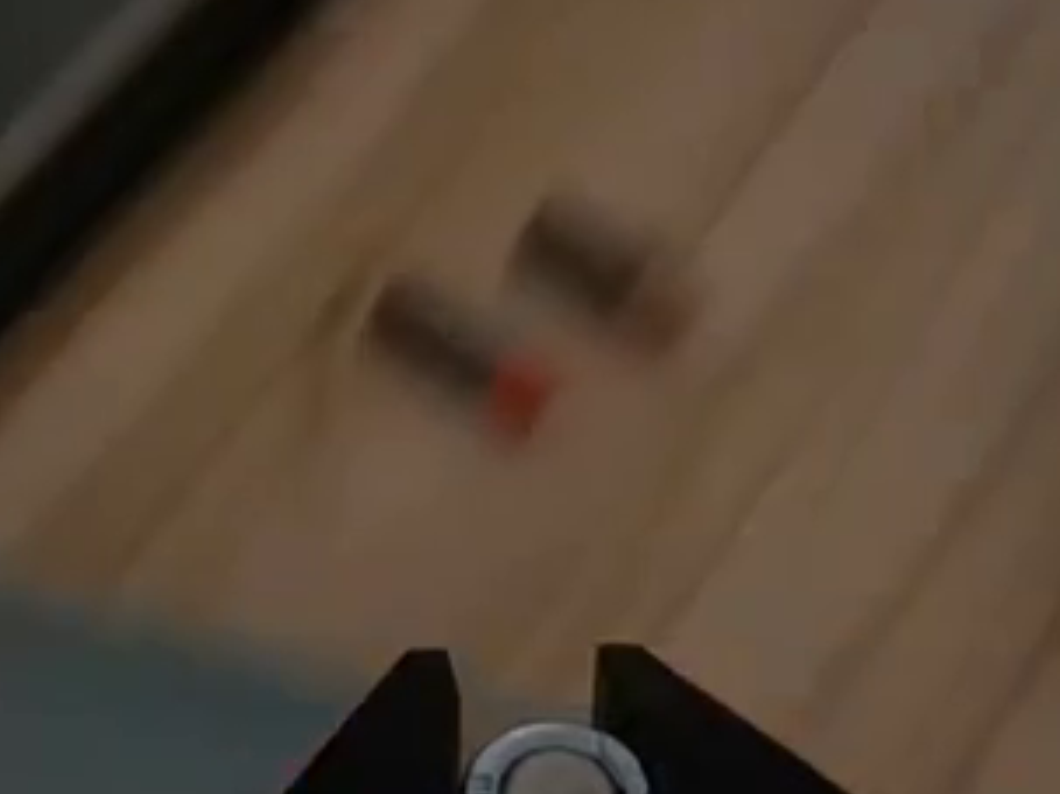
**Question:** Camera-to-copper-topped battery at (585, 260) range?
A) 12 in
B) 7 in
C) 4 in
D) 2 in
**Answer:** A

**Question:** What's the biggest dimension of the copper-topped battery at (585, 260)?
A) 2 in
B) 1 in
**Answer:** A

